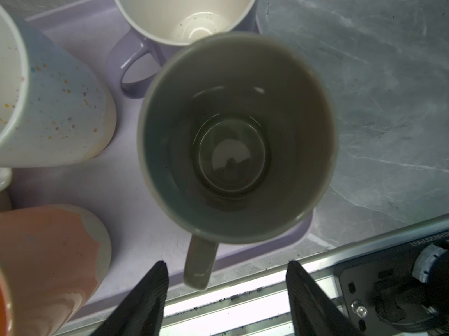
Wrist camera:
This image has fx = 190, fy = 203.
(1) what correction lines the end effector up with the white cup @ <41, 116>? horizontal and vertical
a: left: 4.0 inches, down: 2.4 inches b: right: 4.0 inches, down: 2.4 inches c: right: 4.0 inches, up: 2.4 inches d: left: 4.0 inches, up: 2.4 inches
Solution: d
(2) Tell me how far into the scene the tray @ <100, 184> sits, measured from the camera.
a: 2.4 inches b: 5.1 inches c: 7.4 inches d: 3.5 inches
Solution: c
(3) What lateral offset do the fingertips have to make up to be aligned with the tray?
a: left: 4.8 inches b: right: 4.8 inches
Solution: a
